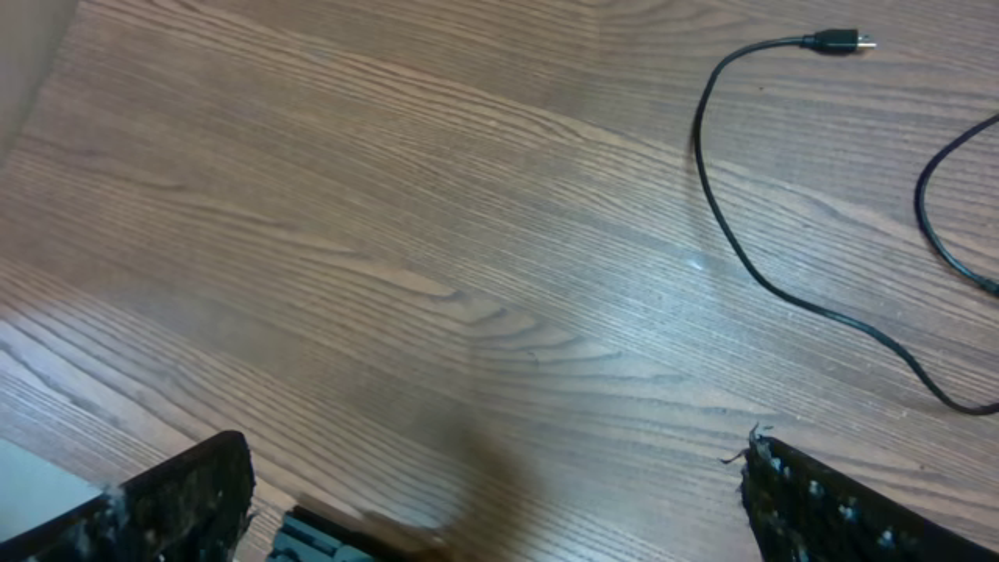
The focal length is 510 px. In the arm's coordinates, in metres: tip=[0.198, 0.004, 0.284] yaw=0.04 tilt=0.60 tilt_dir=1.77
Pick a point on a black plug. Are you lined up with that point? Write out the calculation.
Black plug: pixel (834, 41)
Going straight down, the gripper lands at: (541, 380)
Offset right in the image ≈ 0.222 m
Offset up in the image ≈ 0.255 m
Image right, in the arm's axes = (cos(yaw), sin(yaw)) = (cos(0.04), sin(0.04)) = (0.999, 0.040)
Image up, in the arm's axes = (-sin(yaw), cos(yaw)) = (-0.040, 0.999)
Move = offset right * image right + offset up * image up = 0.222 * (0.999, 0.040) + 0.255 * (-0.040, 0.999) = (0.212, 0.264) m
Target = tip + move = (0.198, 0.004) + (0.212, 0.264) = (0.410, 0.268) m
Distance to move = sqrt(0.212^2 + 0.264^2) = 0.339 m
Lined up (within 0.02 m)? 0.339 >= 0.02, so no
